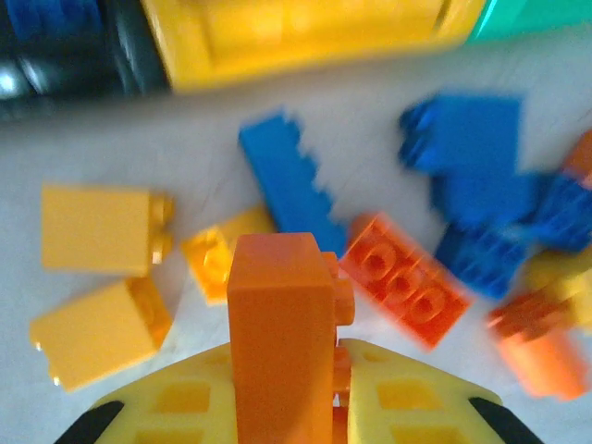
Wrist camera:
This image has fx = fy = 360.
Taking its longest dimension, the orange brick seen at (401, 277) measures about 6.4 cm.
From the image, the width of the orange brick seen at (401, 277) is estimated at 3.2 cm.
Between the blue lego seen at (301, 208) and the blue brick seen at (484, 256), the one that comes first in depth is the blue lego.
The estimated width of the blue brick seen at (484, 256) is 3.6 cm.
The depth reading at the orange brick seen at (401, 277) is 16.5 cm.
